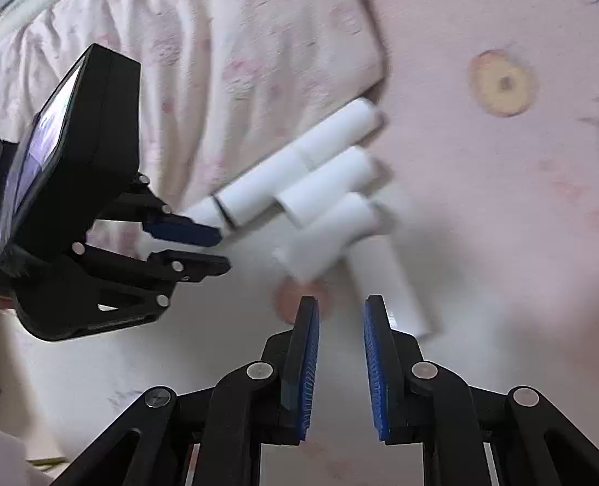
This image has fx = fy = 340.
ok so pixel (556, 192) and pixel (363, 121), which one is further away from the camera in this shot Answer: pixel (363, 121)
How far off is pixel (212, 87) from whoever took this picture (centimetres)? Just the number. Answer: 31.2
What's the distance to pixel (241, 83) from the camera position (centimetres)? Just the number. Answer: 31.0
From the camera, how far is pixel (238, 134) (centimetres)? Just the number. Answer: 33.7
How much distance separates the camera from pixel (415, 291) (centimetres)? Just the number. Answer: 31.3
